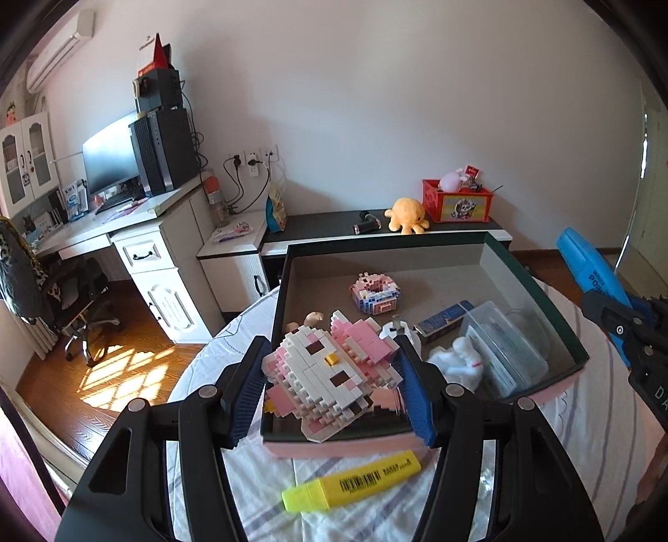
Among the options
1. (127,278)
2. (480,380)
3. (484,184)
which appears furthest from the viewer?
(127,278)

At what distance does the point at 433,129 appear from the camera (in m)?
1.059

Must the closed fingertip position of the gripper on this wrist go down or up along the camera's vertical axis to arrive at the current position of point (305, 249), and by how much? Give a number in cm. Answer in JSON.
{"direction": "up", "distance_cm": 6.5}

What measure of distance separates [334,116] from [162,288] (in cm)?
109.4

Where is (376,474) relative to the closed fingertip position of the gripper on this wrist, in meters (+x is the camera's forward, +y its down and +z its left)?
(0.008, 0.106, -0.034)

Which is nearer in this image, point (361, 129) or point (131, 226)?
point (131, 226)

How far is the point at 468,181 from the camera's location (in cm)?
114.2

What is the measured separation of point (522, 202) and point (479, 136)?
54.6cm

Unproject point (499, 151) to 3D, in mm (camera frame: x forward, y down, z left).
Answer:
(1090, -694, -960)

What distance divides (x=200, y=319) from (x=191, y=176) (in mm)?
667

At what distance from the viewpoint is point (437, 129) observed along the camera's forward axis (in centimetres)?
105.7

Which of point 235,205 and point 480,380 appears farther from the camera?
point 235,205

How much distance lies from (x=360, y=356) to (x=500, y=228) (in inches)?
52.02

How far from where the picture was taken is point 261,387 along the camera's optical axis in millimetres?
98

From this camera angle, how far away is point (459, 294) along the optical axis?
29.1 centimetres

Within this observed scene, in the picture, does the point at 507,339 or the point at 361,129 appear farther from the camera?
the point at 361,129

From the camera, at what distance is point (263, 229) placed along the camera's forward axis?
1.124m

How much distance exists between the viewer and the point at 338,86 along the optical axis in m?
0.954

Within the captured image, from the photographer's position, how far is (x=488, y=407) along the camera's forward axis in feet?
0.216

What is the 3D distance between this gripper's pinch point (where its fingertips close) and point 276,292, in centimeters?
21.4

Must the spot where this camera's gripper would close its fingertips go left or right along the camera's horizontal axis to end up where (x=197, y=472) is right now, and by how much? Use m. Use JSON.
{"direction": "left", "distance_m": 0.031}

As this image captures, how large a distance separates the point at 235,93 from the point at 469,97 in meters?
1.171

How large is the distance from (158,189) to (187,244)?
0.287m

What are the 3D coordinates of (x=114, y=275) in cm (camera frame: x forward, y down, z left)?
(158.1, 0.9, 177.2)

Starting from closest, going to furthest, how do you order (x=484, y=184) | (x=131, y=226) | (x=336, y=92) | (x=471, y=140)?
1. (x=131, y=226)
2. (x=336, y=92)
3. (x=471, y=140)
4. (x=484, y=184)

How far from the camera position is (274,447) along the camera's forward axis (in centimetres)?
14.2

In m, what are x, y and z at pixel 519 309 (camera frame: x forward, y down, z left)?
(0.242, 0.041, -0.226)
